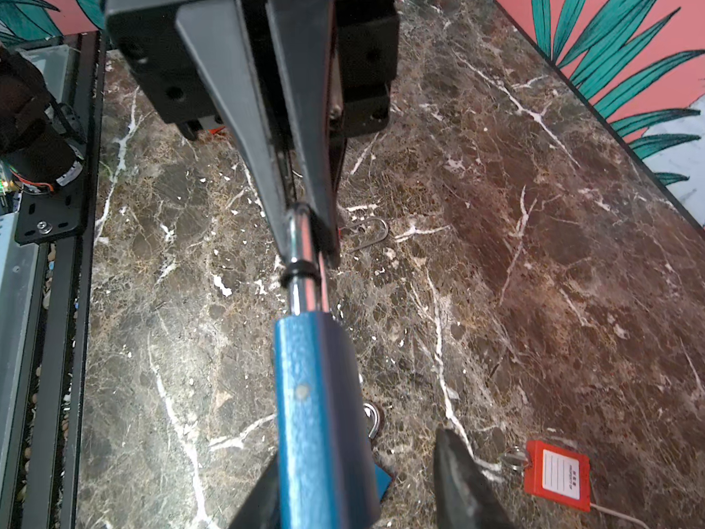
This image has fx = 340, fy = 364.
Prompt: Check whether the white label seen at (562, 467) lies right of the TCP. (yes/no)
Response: Yes.

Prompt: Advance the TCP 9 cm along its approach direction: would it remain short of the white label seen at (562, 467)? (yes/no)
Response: Yes.

